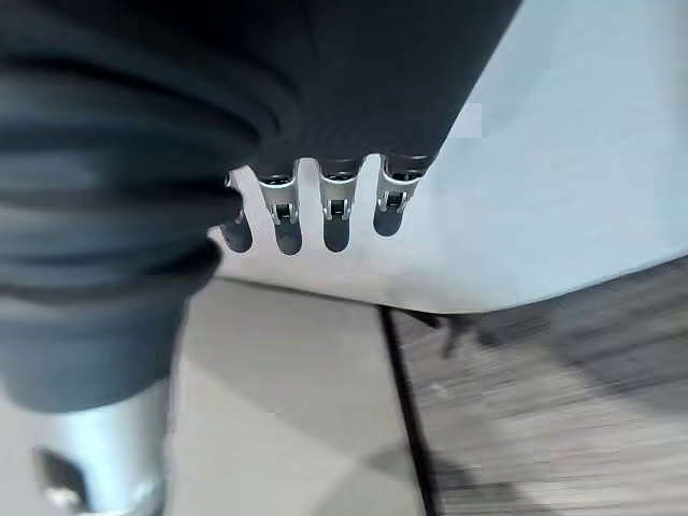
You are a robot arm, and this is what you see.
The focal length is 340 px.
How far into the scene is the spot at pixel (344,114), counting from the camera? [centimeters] About 7.7 centimeters
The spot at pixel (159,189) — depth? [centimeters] About 5.5 centimeters
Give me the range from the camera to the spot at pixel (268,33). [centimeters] About 5.0 centimeters
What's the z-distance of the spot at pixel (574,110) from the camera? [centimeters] About 20.1 centimeters
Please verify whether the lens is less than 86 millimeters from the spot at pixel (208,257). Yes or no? Yes
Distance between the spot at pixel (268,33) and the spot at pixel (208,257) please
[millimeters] About 40 millimeters
